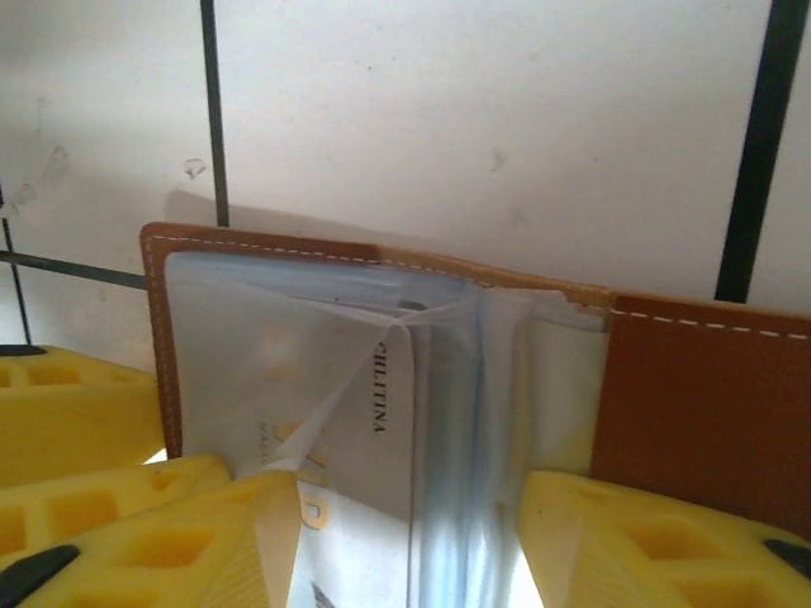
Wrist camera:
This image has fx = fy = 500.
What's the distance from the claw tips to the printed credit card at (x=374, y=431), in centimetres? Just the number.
1.5
